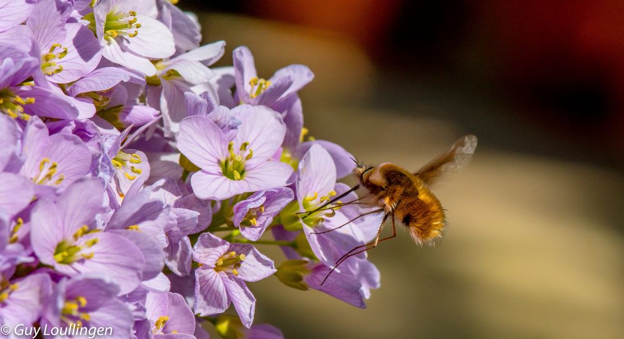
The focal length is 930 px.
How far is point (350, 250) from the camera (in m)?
0.10
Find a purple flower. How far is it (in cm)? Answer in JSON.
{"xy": [82, 238], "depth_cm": 8.5}
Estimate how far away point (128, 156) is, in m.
0.10
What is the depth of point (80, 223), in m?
0.09
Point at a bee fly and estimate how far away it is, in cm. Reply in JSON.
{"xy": [405, 196], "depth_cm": 11.2}
